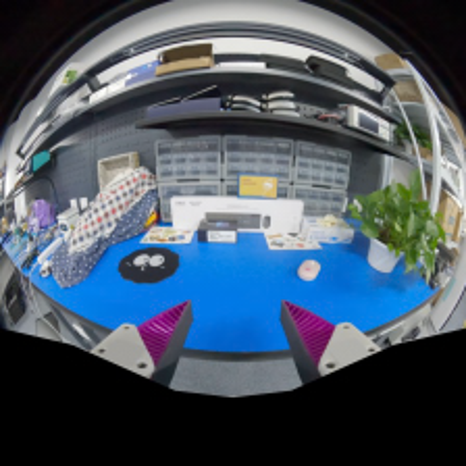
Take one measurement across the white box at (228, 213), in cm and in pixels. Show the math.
Physical size ~ 53.5 cm
Edges: (171, 211), (300, 216)
Size in the image = sqrt((300 - 171)**2 + (216 - 211)**2) = 129 px
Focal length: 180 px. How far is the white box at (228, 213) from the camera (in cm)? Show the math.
Distance from the camera = focal length * physical size / size in the image = 180 * 53.5 / 129 = 74.7 cm
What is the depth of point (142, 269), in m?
0.503
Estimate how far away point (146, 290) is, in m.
0.428
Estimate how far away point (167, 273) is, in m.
0.496
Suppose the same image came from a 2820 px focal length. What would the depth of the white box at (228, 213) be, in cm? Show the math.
Distance from the camera = focal length * physical size / size in the image = 2820 * 53.5 / 129 = 1169.5 cm
